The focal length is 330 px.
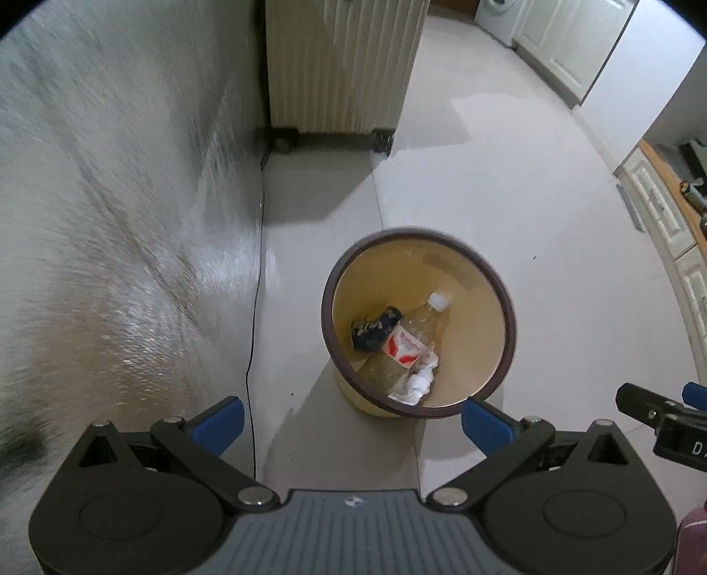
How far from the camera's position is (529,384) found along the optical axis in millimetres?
649

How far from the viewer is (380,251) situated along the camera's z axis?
17.38 inches

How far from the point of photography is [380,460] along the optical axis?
22.35 inches

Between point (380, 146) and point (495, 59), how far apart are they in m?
1.437

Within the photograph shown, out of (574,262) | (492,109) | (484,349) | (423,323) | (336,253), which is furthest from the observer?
(492,109)

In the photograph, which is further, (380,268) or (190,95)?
(380,268)

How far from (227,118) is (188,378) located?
33.5 cm

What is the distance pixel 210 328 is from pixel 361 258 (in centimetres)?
20.8

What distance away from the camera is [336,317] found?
0.432 m

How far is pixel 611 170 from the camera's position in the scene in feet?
3.448

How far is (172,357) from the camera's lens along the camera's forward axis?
0.237m

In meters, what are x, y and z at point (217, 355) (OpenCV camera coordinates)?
(-0.166, 0.039, 0.380)

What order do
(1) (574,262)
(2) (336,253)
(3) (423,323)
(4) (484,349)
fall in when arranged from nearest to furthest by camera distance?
(4) (484,349) < (3) (423,323) < (2) (336,253) < (1) (574,262)

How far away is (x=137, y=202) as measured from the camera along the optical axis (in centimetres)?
15.9

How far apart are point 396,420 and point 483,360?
0.742ft

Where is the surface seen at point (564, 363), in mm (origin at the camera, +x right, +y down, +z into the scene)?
(513, 95, 676)

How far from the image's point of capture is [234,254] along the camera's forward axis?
0.446 m

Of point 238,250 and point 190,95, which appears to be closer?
point 190,95

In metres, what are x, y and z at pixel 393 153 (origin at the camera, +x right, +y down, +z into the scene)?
(0.117, -0.494, 0.862)

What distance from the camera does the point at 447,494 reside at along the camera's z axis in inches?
2.40

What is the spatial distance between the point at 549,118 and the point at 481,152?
27.25 inches

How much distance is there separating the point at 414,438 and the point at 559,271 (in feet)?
2.001

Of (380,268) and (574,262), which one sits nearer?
(380,268)
